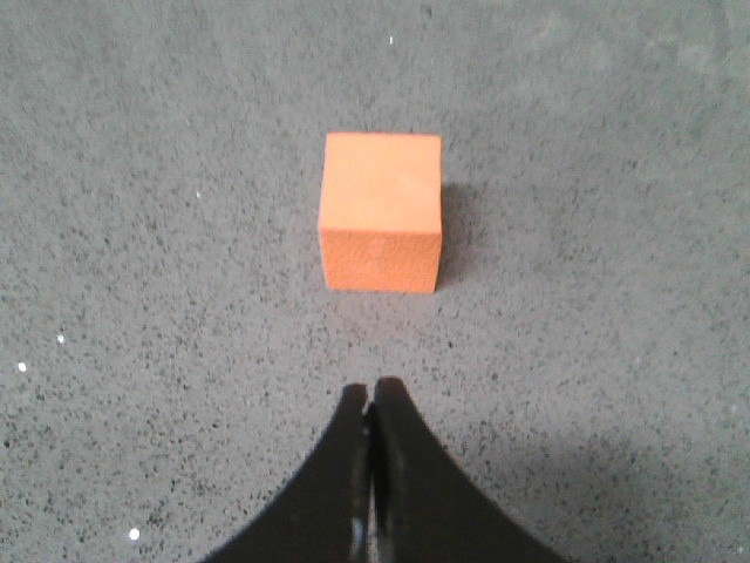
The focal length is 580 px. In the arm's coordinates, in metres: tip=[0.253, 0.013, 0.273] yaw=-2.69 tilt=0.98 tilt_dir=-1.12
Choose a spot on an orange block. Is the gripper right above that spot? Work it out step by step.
Orange block: at (379, 222)
Spot straight below the gripper: (391, 561)
Error right in the picture ≈ -0.002 m
Error up in the picture ≈ 0.132 m
Picture right, in the arm's axes = (cos(yaw), sin(yaw)) = (cos(-2.69), sin(-2.69)) = (-0.900, -0.436)
Picture up, in the arm's axes = (-sin(yaw), cos(yaw)) = (0.436, -0.900)
Move = error right × picture right + error up × picture up = -0.002 × (-0.900, -0.436) + 0.132 × (0.436, -0.900) = (0.059, -0.118) m
New position = tip + move = (0.253, 0.013) + (0.059, -0.118) = (0.312, -0.105) m
Length of the move = √(0.059² + (-0.118)²) = 0.132 m
Lined up (within 0.02 m)? 0.132 ≥ 0.02, so no
